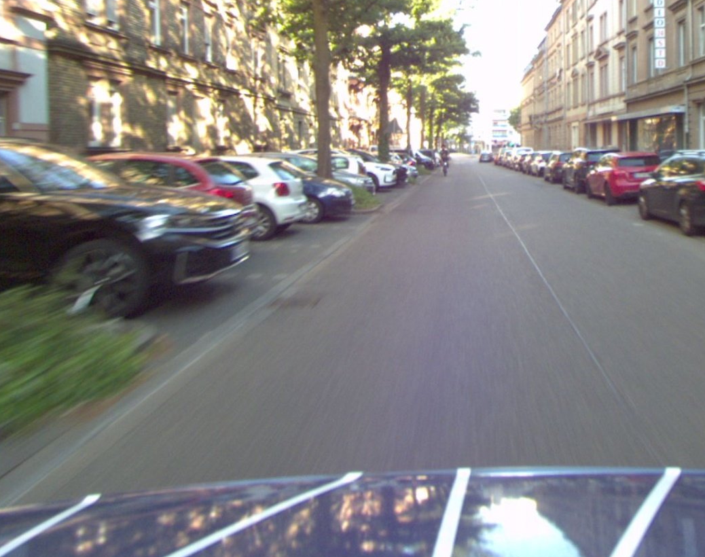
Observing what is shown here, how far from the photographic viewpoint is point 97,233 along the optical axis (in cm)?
587

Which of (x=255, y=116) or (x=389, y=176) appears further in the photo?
(x=255, y=116)

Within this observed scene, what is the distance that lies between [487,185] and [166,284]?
69.2 feet

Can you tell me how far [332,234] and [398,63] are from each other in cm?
2027

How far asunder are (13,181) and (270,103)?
28.5 m

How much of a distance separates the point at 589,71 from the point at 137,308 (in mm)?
43006

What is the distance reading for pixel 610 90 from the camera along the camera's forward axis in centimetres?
3525

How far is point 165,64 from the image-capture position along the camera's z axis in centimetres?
2251

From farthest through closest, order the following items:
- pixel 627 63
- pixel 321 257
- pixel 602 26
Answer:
pixel 602 26
pixel 627 63
pixel 321 257

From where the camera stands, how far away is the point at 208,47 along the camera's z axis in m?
26.5

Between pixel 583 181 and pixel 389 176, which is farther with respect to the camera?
pixel 389 176

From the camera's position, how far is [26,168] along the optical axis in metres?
6.70

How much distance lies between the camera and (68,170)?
7304mm

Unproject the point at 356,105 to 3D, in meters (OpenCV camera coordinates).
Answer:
(0.61, -17.05, 60.13)

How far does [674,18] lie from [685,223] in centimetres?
1879

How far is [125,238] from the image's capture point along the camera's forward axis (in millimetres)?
5923

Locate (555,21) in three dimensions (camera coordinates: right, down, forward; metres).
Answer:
(20.26, -25.37, 56.00)

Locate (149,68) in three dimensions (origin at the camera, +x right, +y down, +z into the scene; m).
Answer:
(-6.71, -7.15, 21.46)

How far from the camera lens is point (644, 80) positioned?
28.4 metres

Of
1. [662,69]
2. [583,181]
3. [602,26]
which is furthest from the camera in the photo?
[602,26]

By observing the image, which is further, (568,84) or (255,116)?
(568,84)

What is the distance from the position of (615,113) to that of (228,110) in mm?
22452

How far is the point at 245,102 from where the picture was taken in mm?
29825
